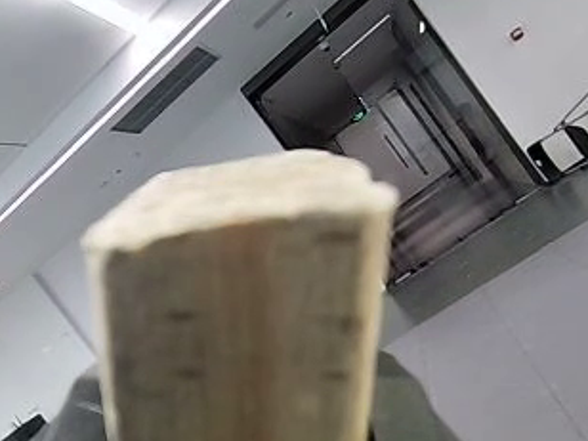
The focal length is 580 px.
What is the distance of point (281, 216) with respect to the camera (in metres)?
0.05

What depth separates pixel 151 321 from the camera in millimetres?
54

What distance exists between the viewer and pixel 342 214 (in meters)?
0.05

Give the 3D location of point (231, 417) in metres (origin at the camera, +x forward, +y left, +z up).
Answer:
(0.055, 0.006, -0.019)

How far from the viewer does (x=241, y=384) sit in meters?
0.06

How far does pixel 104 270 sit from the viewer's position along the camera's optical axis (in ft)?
0.17

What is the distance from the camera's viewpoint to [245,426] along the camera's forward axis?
55 millimetres

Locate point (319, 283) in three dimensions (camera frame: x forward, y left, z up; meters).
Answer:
(0.055, -0.002, -0.006)

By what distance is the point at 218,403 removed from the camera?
0.06 m

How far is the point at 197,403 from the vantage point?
0.180 feet

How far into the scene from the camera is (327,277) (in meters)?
0.06

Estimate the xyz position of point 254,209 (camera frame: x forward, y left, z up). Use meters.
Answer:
(0.054, 0.004, 0.001)
